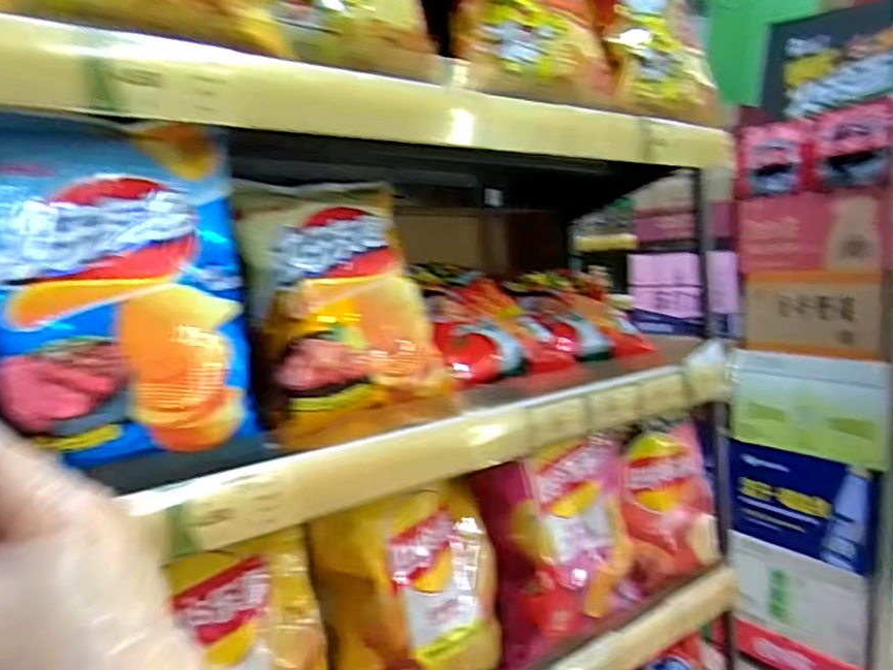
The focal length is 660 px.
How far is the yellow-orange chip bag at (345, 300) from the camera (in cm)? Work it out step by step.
Endpoints: (303, 185), (366, 436)
Real size ≈ 17.8 cm
Size in pixels = √((366 - 303)² + (436 - 185)²) = 259 px
Depth = focal length × real size / size in pixels = 660 × 17.8 / 259 = 45.4 cm
